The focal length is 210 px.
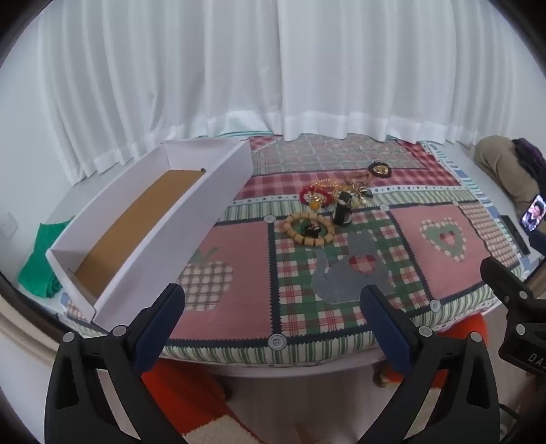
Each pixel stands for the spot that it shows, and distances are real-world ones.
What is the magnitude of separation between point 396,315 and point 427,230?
381mm

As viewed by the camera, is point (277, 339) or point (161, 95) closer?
point (277, 339)

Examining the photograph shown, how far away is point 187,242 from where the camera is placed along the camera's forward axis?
33.6cm

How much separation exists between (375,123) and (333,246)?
1.811 feet

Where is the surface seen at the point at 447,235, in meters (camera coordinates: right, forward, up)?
(0.370, 0.325, -0.020)

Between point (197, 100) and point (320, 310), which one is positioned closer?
point (320, 310)

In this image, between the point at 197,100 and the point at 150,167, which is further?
the point at 197,100

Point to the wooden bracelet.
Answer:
(309, 228)

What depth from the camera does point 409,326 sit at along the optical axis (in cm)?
6.4

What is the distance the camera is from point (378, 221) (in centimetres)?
37.5

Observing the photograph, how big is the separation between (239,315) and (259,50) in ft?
2.44

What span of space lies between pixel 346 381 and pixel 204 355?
2.243ft

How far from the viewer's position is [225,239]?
378 mm

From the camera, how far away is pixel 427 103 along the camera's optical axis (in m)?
0.55

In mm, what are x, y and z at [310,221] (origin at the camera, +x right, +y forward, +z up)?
(74, 394, 9)

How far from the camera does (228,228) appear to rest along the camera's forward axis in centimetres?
39.9

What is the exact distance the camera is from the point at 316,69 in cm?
54.2

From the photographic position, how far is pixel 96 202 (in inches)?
14.96
